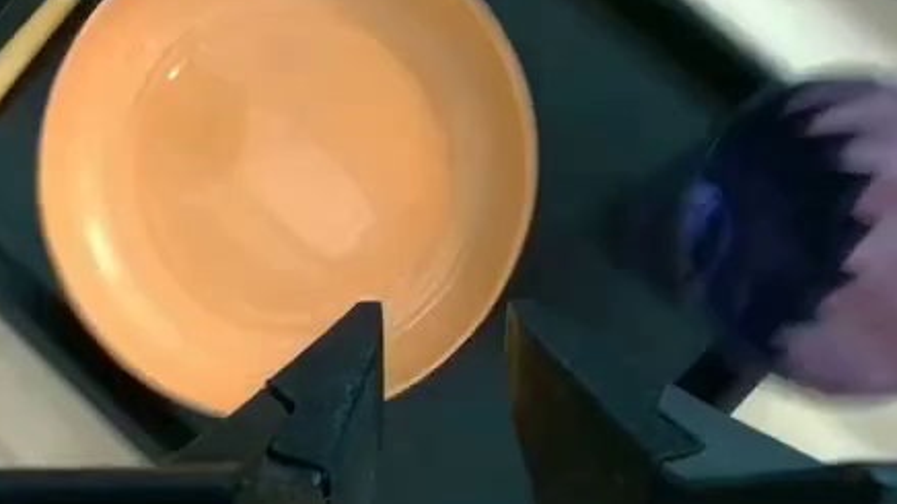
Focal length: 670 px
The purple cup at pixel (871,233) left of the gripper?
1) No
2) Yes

1)

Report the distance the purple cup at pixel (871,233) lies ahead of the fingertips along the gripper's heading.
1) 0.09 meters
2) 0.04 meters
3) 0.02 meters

1)

